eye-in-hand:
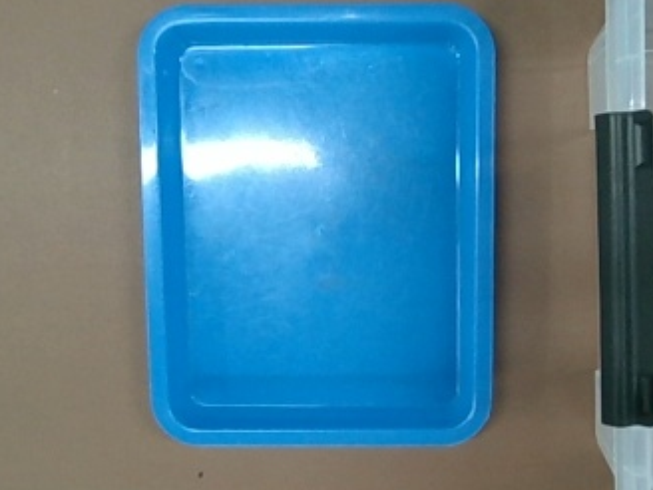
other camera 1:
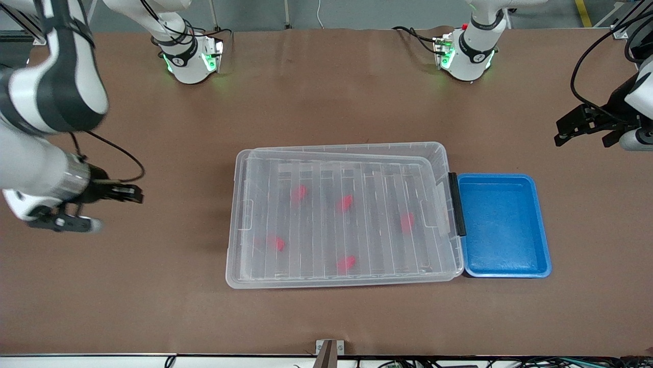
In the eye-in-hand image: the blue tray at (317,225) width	0.264 meters
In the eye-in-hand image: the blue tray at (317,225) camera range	0.606 meters
